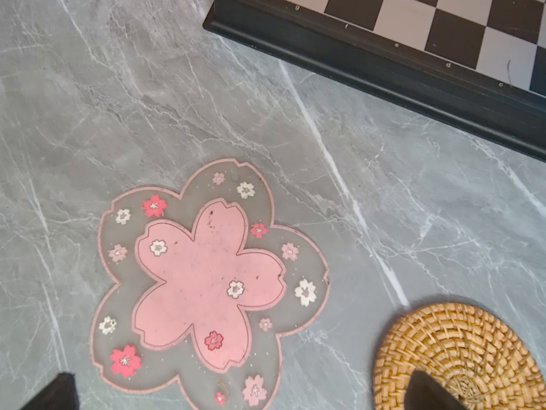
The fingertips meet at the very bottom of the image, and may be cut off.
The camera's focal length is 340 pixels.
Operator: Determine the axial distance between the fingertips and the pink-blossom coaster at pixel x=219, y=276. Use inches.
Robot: Around 4.5 inches forward.
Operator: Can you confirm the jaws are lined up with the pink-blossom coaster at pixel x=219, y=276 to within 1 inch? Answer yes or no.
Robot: no
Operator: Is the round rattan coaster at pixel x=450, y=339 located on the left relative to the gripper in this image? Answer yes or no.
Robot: no
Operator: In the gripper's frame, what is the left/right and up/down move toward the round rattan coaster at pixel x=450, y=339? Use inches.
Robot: Go 5.2 inches right and 3.1 inches down.
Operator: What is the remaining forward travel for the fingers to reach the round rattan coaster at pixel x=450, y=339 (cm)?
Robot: 8.8 centimetres along the approach axis.
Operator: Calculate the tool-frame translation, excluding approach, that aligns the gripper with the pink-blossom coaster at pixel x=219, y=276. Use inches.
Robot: Move 0.5 inches left and 2.1 inches down.
